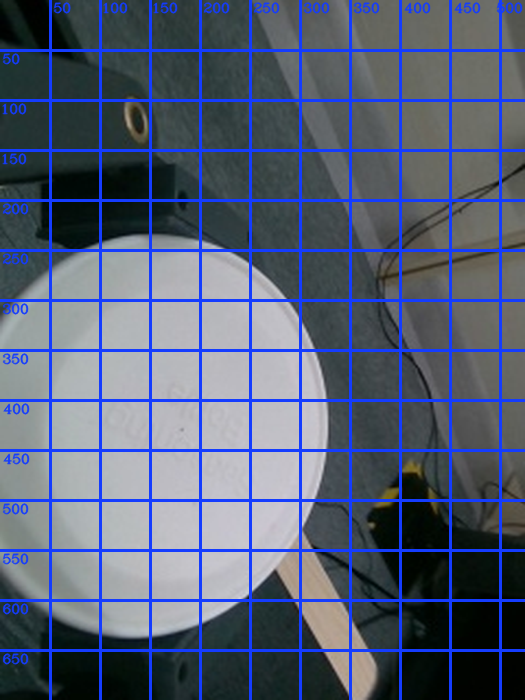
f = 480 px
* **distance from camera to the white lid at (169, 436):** 0.08 meters
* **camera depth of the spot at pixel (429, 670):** 1.63 meters
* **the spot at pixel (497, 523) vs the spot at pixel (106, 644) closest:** The spot at pixel (106, 644)
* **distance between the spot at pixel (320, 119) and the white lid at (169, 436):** 1.69 meters
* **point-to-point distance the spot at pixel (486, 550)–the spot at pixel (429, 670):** 0.58 meters
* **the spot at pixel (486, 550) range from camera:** 1.40 meters
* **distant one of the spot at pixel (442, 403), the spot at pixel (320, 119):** The spot at pixel (442, 403)
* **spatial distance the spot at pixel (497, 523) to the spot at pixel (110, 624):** 2.41 meters
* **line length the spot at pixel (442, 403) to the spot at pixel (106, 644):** 2.03 meters
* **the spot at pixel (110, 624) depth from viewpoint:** 0.07 meters
